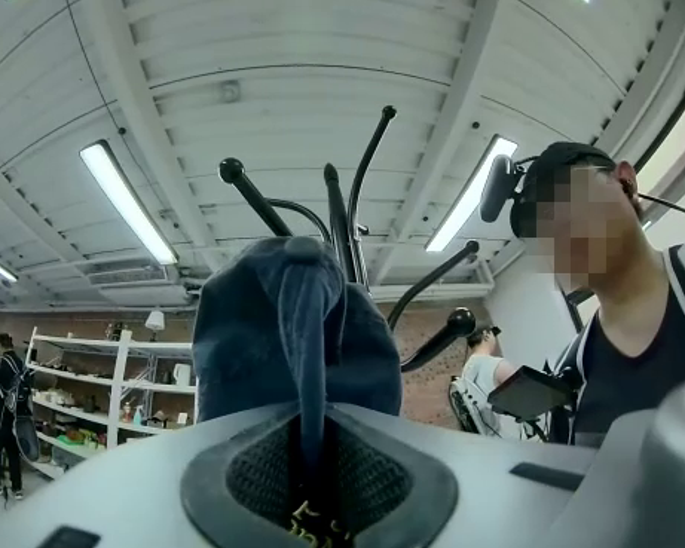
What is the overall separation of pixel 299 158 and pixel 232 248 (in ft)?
4.137

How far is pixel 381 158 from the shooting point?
5.378ft

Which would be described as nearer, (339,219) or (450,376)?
(339,219)

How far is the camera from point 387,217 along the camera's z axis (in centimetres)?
222.2

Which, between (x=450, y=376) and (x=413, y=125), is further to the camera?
(x=450, y=376)

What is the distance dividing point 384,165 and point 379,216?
56.2 cm

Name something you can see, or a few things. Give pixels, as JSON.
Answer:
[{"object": "cap", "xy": [296, 334]}]

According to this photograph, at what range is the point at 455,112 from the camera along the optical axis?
1204 mm

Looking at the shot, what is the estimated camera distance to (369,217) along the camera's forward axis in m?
2.182

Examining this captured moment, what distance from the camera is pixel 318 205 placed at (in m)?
1.964

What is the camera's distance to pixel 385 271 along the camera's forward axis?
2685 millimetres

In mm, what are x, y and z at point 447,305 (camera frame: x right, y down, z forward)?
(1594, 449, 3275)

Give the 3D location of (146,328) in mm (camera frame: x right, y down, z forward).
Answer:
(-2608, 705, 2284)

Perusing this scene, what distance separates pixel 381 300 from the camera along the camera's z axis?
3.007m

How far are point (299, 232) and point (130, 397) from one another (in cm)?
283.4

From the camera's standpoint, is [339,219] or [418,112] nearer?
[339,219]

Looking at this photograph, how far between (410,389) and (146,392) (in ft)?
10.641

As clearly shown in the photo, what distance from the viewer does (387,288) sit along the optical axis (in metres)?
2.763
